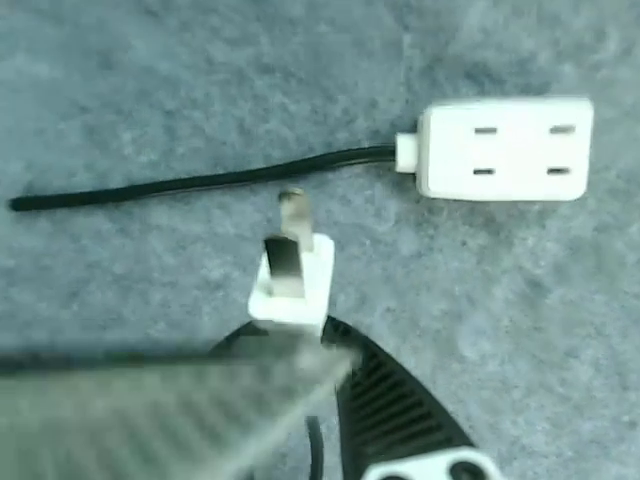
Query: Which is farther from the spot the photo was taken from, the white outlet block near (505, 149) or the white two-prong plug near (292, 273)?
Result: the white outlet block
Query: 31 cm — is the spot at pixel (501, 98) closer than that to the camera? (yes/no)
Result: yes
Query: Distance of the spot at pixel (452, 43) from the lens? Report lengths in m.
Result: about 0.145 m
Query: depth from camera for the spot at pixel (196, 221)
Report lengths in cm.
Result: about 15.7 cm
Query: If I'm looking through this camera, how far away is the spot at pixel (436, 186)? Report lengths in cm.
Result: about 13.8 cm
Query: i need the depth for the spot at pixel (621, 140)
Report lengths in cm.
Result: about 15.2 cm
